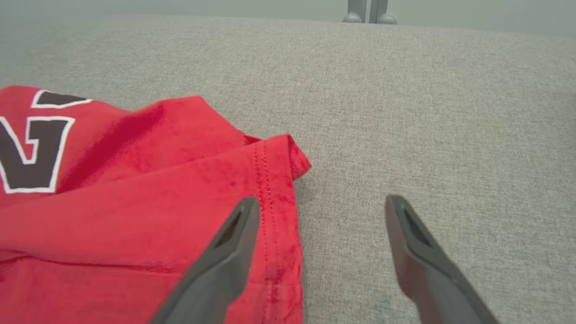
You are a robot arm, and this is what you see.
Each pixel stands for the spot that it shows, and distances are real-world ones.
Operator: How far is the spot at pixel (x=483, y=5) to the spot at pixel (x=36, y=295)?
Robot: The distance is about 72.8 cm.
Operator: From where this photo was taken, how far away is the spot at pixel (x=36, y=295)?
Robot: It's 12.7 cm away.
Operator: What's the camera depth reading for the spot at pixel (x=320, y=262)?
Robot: Depth: 16.0 cm.
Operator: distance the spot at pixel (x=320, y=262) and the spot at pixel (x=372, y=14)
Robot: The distance is about 61.1 cm.
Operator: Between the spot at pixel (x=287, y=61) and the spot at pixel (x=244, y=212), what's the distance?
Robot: approx 22.2 cm
